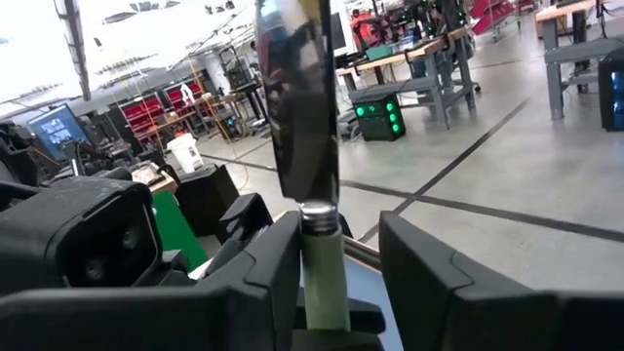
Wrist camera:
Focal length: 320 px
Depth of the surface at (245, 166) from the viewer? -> 4.48 m
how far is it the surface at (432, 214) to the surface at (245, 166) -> 3.04 m
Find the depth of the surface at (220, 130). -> 5.61 m
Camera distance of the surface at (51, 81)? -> 4.43 m
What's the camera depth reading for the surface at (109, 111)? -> 4.87 m
